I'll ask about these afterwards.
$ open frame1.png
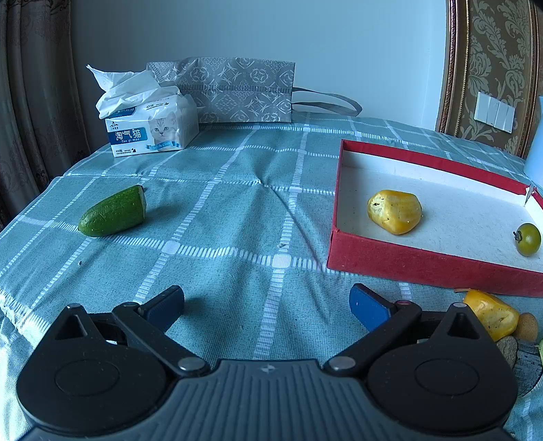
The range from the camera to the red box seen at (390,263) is 15.4 cm.
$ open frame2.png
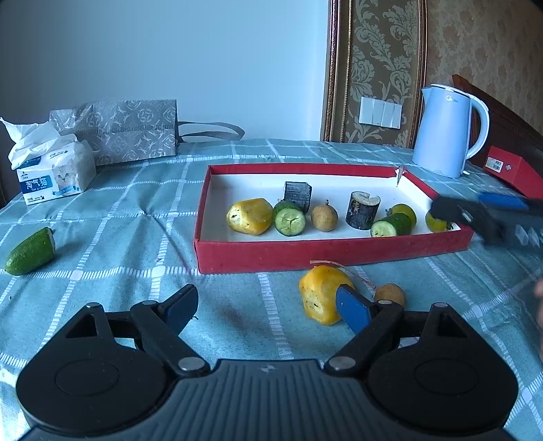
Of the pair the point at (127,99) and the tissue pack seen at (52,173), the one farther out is the point at (127,99).
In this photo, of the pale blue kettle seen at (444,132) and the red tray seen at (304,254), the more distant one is the pale blue kettle.
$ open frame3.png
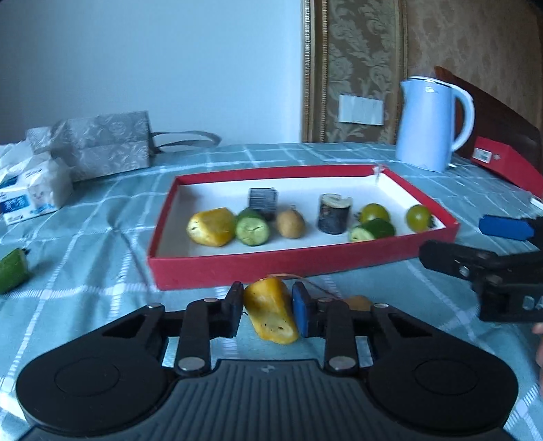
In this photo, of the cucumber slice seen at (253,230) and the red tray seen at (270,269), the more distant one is the cucumber slice.
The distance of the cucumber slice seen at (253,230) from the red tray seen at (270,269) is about 5.2 cm.
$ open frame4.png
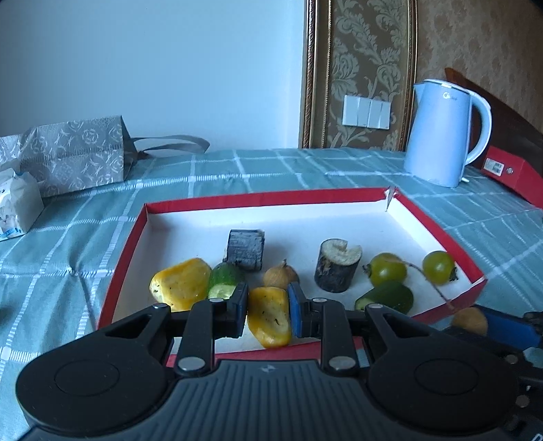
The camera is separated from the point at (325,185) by 41.3 cm.
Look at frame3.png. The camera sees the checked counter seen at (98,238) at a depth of 24.9 cm.
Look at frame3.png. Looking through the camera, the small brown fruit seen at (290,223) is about 24.8 cm away.
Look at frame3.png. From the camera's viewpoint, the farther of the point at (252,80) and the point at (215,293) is the point at (252,80).
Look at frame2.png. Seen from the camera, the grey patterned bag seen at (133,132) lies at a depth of 44.0 cm.
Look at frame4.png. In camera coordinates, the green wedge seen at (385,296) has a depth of 16.4 cm.
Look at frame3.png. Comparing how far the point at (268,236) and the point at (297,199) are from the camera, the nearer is the point at (268,236).
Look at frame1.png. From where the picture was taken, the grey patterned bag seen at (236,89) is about 42.7 cm away.
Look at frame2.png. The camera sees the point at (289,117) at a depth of 76.2 cm.
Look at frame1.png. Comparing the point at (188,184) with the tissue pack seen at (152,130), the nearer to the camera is the point at (188,184).
